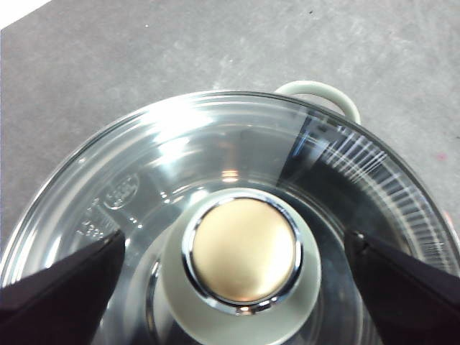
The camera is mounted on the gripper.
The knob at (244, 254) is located 12mm from the end effector's fingertips.
